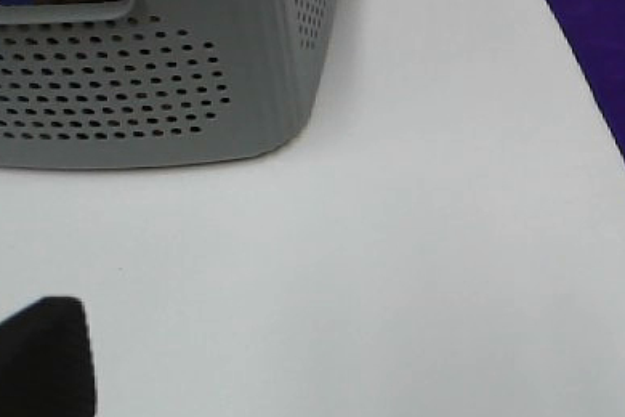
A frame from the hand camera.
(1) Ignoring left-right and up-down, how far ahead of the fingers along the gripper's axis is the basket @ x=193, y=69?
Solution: Roughly 28.7 centimeters.
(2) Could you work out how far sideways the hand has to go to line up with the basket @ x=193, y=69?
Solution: Left by 10.5 centimeters.
